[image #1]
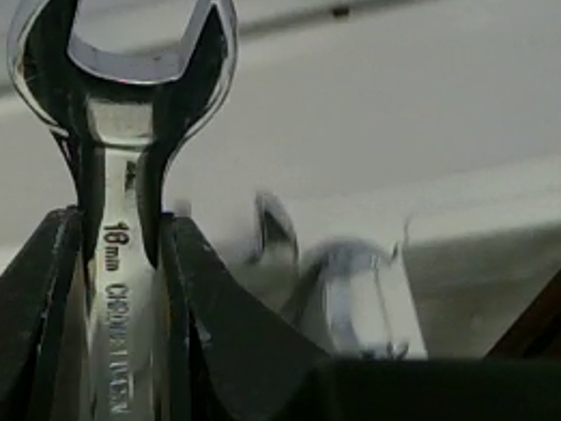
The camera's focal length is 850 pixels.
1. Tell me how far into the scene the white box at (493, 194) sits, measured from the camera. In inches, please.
Roughly 8.0 inches.
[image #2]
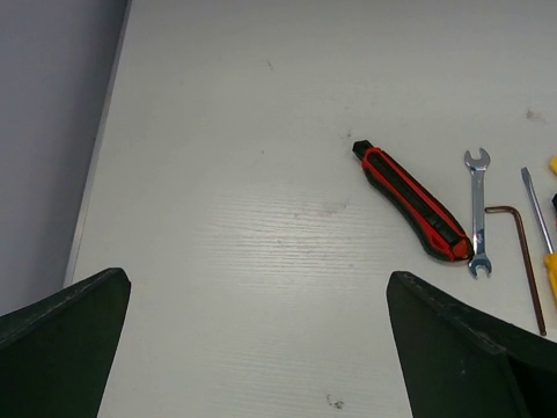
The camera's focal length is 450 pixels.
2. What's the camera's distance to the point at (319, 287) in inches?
Roughly 17.4 inches.
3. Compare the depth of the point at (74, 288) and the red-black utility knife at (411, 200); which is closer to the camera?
The point at (74, 288).
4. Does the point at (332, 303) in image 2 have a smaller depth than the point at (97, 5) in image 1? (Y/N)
N.
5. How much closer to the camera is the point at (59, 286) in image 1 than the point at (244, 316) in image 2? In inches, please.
13.2 inches.
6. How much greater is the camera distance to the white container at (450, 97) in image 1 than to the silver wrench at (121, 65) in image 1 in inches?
Roughly 8.7 inches.
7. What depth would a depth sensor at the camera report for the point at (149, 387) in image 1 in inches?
Roughly 5.3 inches.
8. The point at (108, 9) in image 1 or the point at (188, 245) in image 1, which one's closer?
The point at (188, 245) in image 1.
